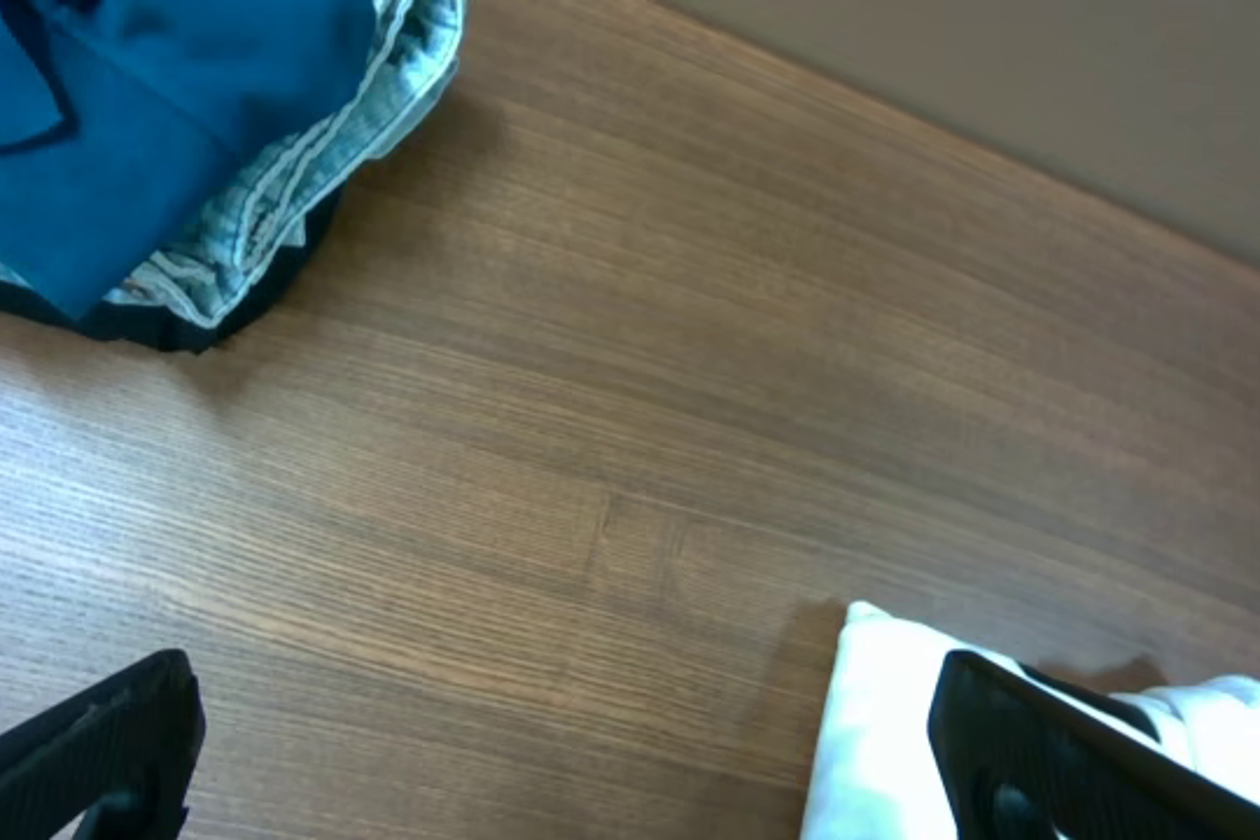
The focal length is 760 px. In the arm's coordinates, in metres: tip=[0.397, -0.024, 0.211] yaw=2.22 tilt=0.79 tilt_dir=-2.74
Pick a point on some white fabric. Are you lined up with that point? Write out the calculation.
White fabric: at (1216, 719)
Going straight down, the gripper lands at: (433, 669)
Offset right in the image ≈ 0.334 m
Offset up in the image ≈ -0.019 m
Image right, in the arm's axes = (cos(yaw), sin(yaw)) = (cos(2.22), sin(2.22)) = (-0.605, 0.797)
Image up, in the arm's axes = (-sin(yaw), cos(yaw)) = (-0.797, -0.605)
Move = offset right × image right + offset up × image up = 0.334 × (-0.605, 0.797) + (-0.019) × (-0.797, -0.605) = (-0.187, 0.278) m
Goal = tip + move = (0.397, -0.024) + (-0.187, 0.278) = (0.210, 0.254) m
Length of the move = √((-0.187)² + 0.278²) = 0.335 m
Lined up (within 0.02 m)? 0.335 ≥ 0.02, so no
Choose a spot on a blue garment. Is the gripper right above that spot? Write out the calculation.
Blue garment: at (66, 117)
Going straight down, the gripper lands at: (433, 669)
Offset right in the image ≈ -0.129 m
Offset up in the image ≈ 0.158 m
Image right, in the arm's axes = (cos(yaw), sin(yaw)) = (cos(2.22), sin(2.22)) = (-0.605, 0.797)
Image up, in the arm's axes = (-sin(yaw), cos(yaw)) = (-0.797, -0.605)
Move = offset right × image right + offset up × image up = -0.129 × (-0.605, 0.797) + 0.158 × (-0.797, -0.605) = (-0.048, -0.198) m
Goal = tip + move = (0.397, -0.024) + (-0.048, -0.198) = (0.349, -0.222) m
Length of the move = √((-0.048)² + (-0.198)²) = 0.204 m
Lined up (within 0.02 m)? 0.204 ≥ 0.02, so no
